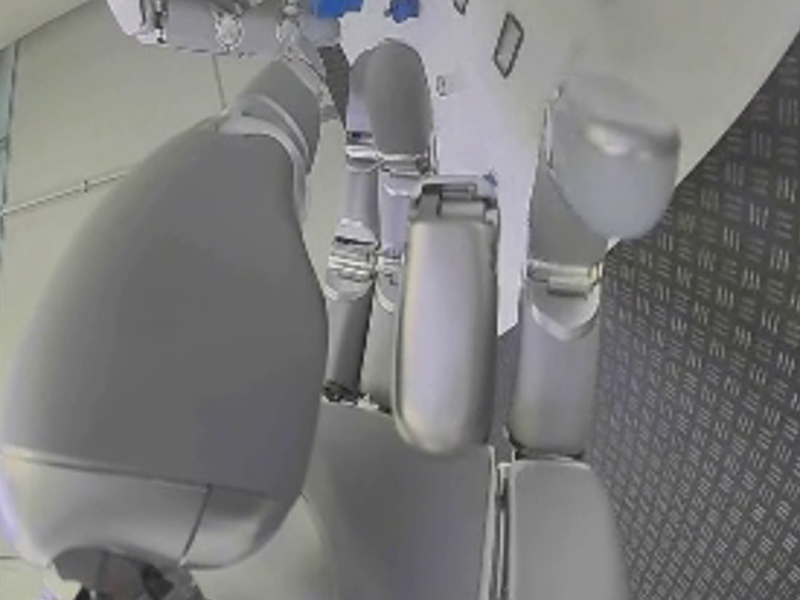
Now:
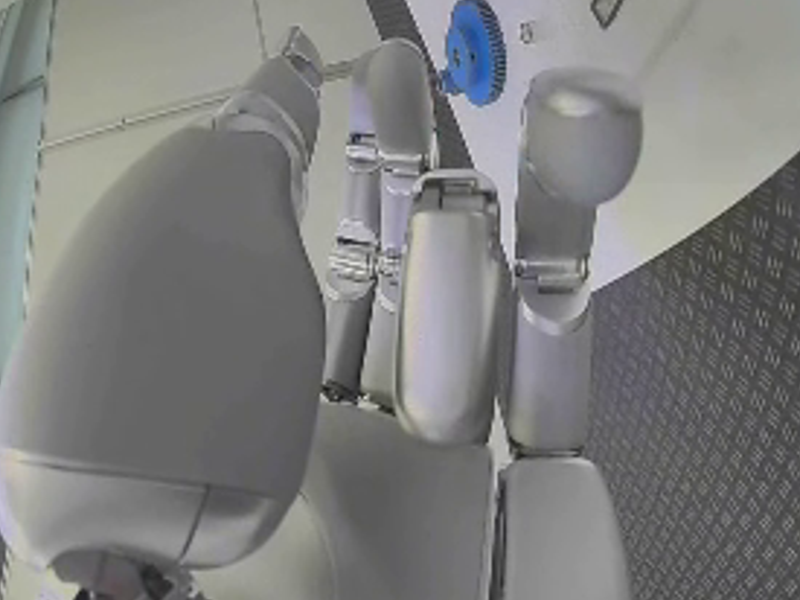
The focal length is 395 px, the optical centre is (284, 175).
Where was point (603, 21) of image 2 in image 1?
[504, 71]
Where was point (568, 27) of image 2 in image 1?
[476, 77]
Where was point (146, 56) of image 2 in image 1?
[106, 119]
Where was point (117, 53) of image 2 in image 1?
[77, 117]
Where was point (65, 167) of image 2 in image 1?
[28, 232]
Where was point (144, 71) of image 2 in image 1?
[104, 133]
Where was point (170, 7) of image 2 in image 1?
[128, 69]
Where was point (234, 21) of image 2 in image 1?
[191, 81]
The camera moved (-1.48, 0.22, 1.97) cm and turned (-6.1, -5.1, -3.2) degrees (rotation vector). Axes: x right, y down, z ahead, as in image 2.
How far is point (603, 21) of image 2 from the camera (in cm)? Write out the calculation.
Match in image 1: (504, 71)
Lens distortion: too large to triangulate
Depth ≈ 11.9 cm
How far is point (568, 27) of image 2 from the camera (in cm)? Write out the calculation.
Match in image 1: (476, 77)
Lens distortion: too large to triangulate
Depth ≈ 14.2 cm
